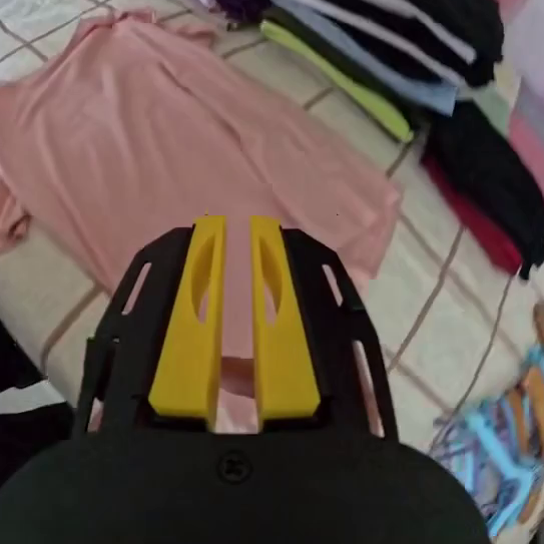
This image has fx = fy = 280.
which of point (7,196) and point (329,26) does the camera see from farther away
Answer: point (329,26)
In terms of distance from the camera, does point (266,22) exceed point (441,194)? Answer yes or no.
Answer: no
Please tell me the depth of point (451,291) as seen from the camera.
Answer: 42.0 cm
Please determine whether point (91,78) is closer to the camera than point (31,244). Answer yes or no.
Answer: no
